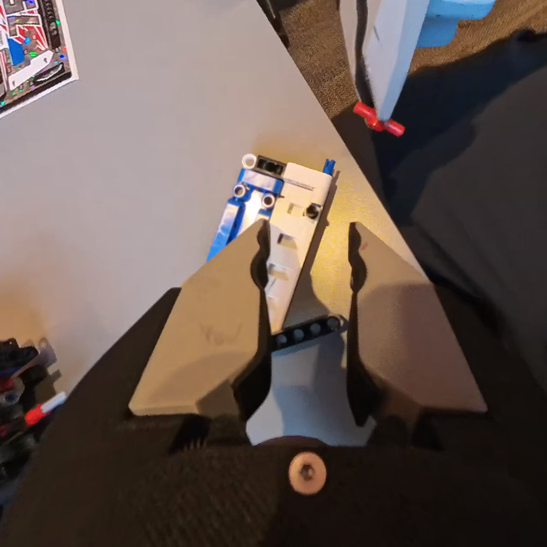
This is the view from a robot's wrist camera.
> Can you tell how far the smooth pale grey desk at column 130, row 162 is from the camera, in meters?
0.197
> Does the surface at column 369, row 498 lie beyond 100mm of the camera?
Nope.
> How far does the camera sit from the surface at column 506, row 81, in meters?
0.204
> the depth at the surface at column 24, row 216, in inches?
8.6
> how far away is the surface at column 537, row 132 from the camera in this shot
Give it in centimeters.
19.3
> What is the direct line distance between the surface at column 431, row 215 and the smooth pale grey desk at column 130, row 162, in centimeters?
20.9
